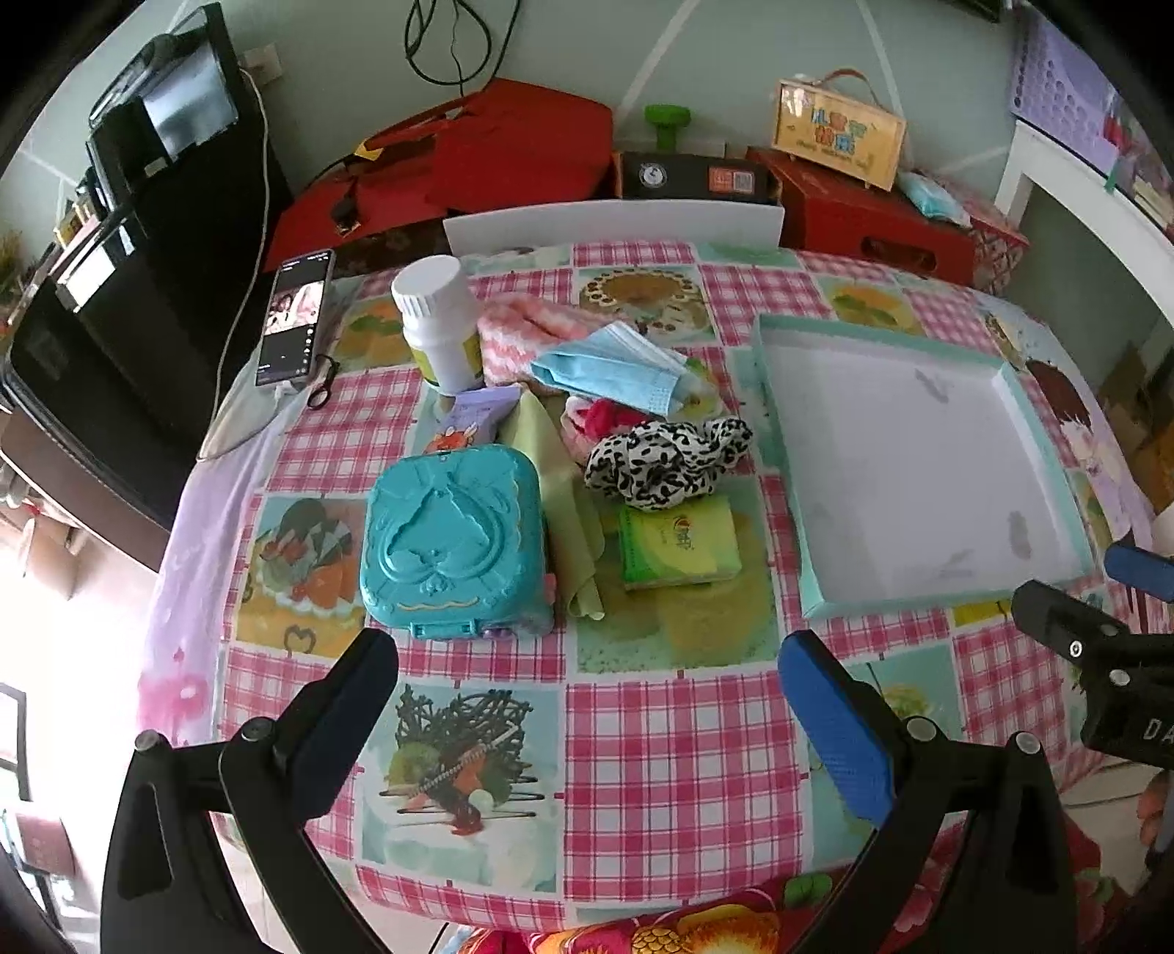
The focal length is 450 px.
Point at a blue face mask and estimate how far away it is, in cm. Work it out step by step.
Position in the image: (617, 365)
Endpoints: (554, 347), (707, 386)
Size in pixels = √((707 − 554)² + (386 − 347)²) = 158 px
Actual size ≈ 9.2 cm
Depth = focal length × actual size ÷ size in pixels = 450 × 9.2 ÷ 158 = 26.2 cm
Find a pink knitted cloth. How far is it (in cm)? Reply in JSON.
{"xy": [519, 326], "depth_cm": 29.2}
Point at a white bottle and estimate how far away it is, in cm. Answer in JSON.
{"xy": [434, 296], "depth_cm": 24.9}
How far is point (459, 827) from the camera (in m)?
0.186
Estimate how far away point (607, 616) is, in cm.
24.3
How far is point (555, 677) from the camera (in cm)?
22.9
